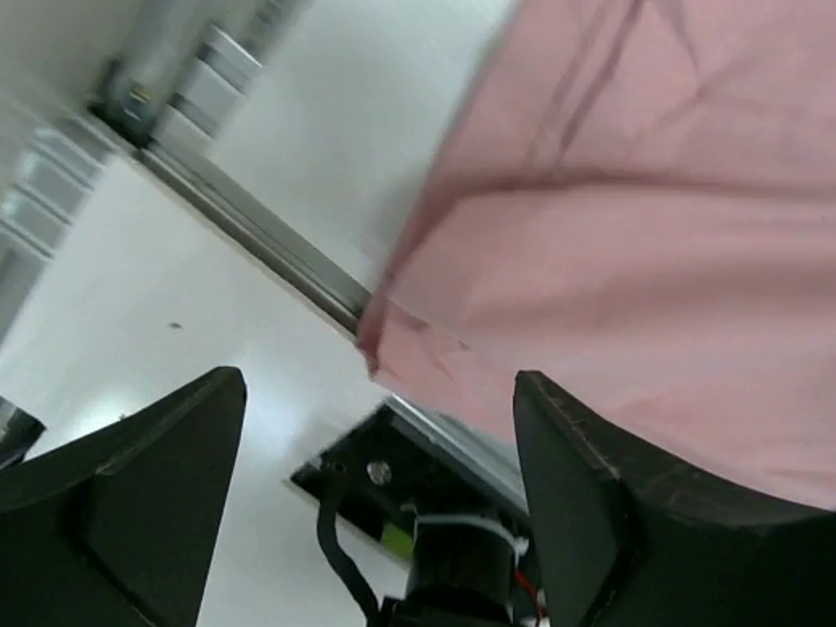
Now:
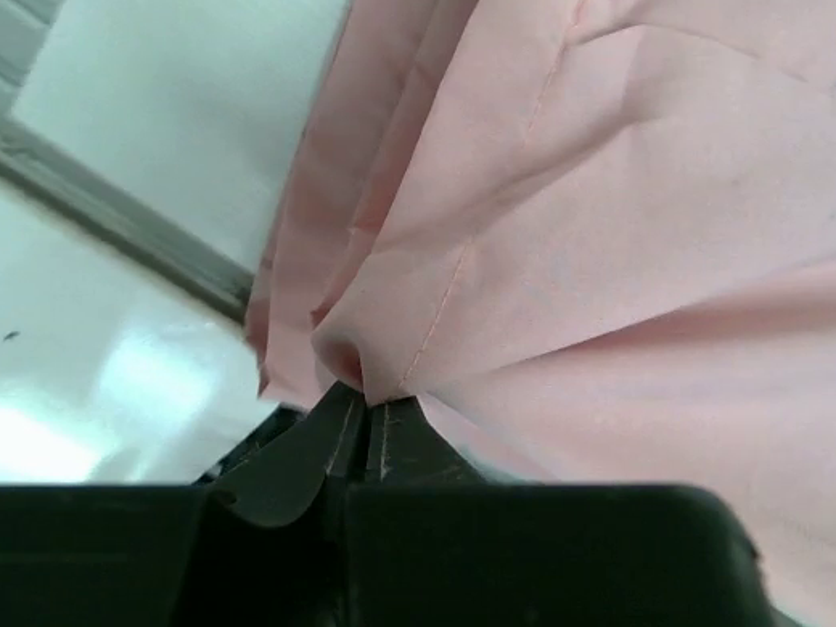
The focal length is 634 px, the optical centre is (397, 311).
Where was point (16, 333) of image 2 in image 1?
[177, 325]
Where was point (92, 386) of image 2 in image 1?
hidden
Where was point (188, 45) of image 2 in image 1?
[342, 111]
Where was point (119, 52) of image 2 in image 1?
[290, 113]
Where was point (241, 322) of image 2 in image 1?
[354, 331]
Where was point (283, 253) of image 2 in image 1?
[396, 275]
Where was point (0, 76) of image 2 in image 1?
[200, 128]
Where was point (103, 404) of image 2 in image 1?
hidden
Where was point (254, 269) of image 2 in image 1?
[370, 288]
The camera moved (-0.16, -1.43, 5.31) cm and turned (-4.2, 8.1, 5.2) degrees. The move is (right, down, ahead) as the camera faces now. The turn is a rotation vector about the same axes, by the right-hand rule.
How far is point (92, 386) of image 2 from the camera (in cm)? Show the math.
In image 1: hidden, so can't triangulate
Depth by eye ≈ 30.0 cm
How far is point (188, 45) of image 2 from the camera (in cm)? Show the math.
In image 1: (342, 111)
Lens distortion: small
Corrected for the turn = (342, 111) rotated by (4.2, -8.1, -5.2) degrees = (226, 63)
Parallax in x = 226 - 188 = 38 px
Pixels from centre = 226 - 397 = -171 px
Depth = (focal length · move right - pixels from centre · move ahead) / parallax = (634 · (-0.16) - (-171) · 5.31) / 38 = (-101.44 - (-908.01)) / 38 = 806.57 / 38 = 21.2 cm
